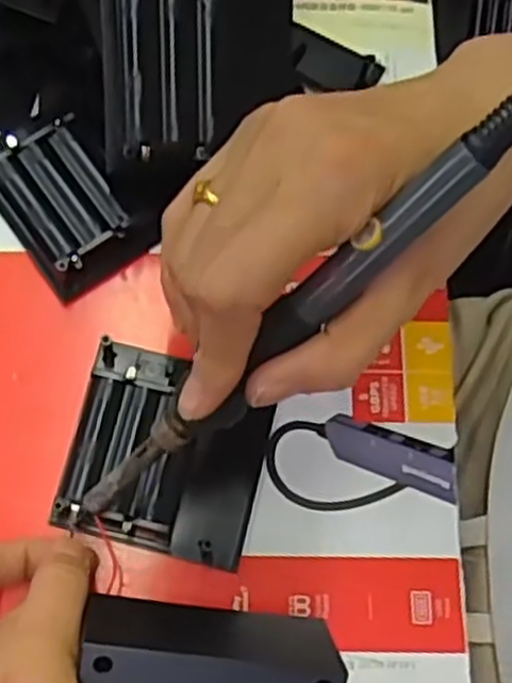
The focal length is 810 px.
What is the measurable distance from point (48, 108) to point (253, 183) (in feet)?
0.55

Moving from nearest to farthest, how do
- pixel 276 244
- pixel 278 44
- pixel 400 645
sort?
pixel 276 244 < pixel 400 645 < pixel 278 44

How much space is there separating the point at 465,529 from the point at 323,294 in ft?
0.64

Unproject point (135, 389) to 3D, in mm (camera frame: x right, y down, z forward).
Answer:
(-48, 20, 320)

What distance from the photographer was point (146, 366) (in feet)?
1.09

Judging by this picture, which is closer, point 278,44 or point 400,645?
point 400,645

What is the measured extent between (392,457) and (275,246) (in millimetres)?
143

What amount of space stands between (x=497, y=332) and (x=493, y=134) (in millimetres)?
271

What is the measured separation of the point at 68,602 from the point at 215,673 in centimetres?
5.4

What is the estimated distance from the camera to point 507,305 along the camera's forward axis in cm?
50.7

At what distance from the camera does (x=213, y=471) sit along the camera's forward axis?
331 mm

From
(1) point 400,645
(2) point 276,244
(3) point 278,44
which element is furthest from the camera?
(3) point 278,44

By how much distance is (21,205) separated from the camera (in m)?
0.34

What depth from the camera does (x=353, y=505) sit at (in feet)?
1.09

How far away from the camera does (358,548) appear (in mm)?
328

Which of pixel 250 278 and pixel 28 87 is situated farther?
pixel 28 87

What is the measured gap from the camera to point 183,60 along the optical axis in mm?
323

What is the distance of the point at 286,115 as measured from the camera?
25.3 centimetres

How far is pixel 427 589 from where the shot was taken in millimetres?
324

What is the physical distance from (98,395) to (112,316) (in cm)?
4.7

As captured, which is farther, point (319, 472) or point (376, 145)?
point (319, 472)

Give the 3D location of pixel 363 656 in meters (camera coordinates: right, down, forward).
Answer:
(0.042, 0.124, 0.312)

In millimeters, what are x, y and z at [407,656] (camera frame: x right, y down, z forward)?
(59, 124, 314)
